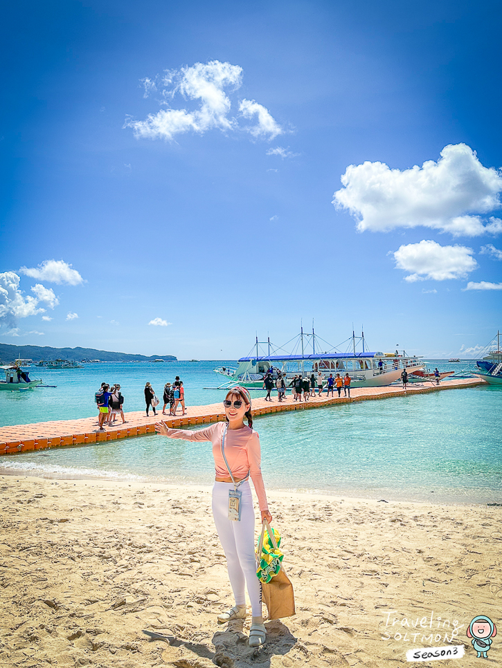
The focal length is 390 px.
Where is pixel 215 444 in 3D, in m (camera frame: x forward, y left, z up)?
(3.19, 0.29, -0.90)

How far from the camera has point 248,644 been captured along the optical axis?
10.2 feet

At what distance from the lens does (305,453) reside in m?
12.0

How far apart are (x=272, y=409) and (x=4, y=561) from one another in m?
17.1

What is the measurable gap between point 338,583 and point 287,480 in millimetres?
5116

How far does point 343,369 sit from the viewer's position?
36.2 metres

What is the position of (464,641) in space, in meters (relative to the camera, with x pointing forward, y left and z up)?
(3.17, -1.72, -2.48)

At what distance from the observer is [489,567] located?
445cm

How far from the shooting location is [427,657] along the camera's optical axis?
3.00m

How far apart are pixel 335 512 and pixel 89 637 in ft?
14.0

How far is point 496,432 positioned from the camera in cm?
1527

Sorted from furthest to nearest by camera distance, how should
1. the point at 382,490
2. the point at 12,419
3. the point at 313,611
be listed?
the point at 12,419 → the point at 382,490 → the point at 313,611

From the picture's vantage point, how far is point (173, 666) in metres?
2.91

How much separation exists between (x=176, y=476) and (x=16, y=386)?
42.5m

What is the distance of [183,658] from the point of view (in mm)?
2982

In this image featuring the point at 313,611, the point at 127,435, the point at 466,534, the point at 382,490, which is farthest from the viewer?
the point at 127,435

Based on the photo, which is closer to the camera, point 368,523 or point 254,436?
point 254,436

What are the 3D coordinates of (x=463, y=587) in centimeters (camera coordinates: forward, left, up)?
(401, -217, -259)

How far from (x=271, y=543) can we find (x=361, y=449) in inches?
398

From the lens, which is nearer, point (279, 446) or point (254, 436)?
point (254, 436)

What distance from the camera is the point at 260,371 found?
39.2m

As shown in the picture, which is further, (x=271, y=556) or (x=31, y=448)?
(x=31, y=448)

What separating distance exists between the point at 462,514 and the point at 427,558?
6.93 feet
